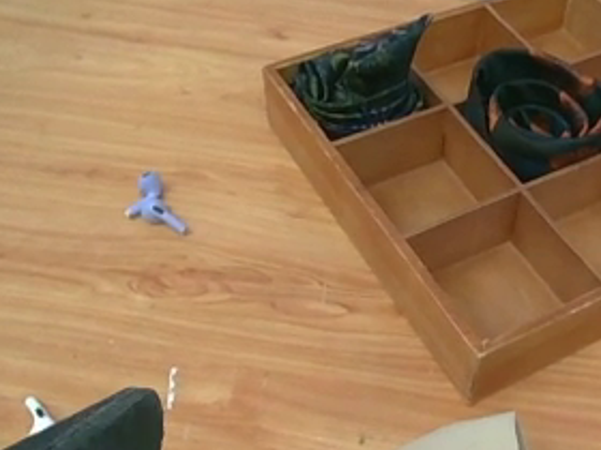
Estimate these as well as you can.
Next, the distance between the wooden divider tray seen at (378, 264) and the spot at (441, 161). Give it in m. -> 0.107
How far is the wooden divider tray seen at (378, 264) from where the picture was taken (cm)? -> 49.6
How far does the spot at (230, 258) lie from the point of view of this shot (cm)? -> 52.3
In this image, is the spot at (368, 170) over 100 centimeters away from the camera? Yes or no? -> No.
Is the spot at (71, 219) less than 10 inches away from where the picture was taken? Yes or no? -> No.
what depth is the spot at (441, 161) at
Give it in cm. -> 56.5
